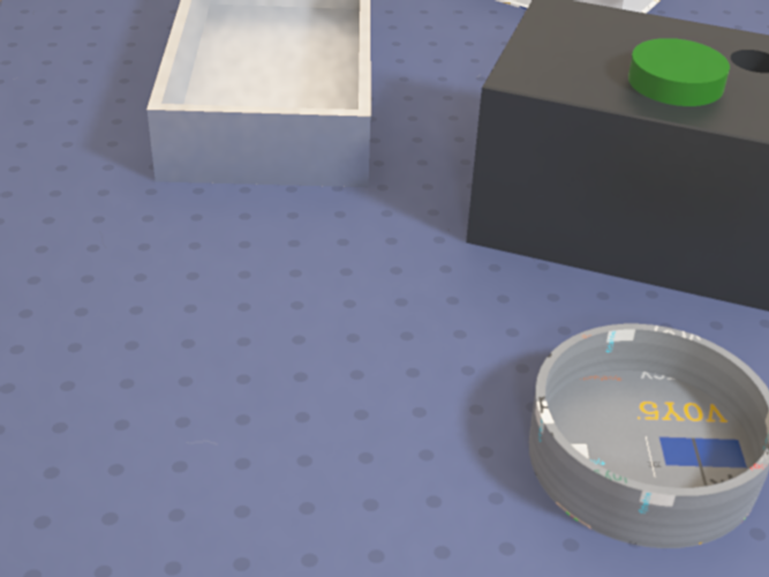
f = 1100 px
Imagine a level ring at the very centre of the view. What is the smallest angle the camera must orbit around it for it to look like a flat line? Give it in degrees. 38
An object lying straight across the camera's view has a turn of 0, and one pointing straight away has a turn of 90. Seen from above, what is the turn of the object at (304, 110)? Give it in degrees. 89
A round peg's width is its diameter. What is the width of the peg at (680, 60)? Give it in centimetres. 2.6
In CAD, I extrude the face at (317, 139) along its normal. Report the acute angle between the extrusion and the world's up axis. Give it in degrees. 90
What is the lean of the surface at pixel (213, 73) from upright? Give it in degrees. 90
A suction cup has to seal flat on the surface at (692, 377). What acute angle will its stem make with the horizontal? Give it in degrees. 3
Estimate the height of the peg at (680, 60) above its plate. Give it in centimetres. 0.7
